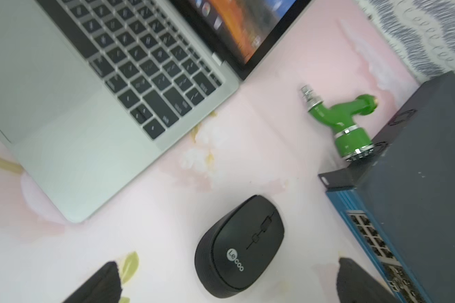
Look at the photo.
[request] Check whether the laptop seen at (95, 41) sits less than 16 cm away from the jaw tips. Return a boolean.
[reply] False
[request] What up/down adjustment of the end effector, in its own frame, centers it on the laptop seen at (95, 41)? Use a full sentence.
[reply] In the tool frame, the vertical correction needed to align with the laptop seen at (95, 41) is 67 mm up.
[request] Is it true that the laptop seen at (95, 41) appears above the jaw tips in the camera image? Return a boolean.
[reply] True.
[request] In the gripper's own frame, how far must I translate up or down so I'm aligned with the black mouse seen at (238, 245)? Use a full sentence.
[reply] In the gripper's own frame, the vertical correction needed to align with the black mouse seen at (238, 245) is 88 mm down.
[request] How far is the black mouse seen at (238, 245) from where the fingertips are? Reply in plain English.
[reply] Straight-line range from the fingertips to the black mouse seen at (238, 245): 126 mm.
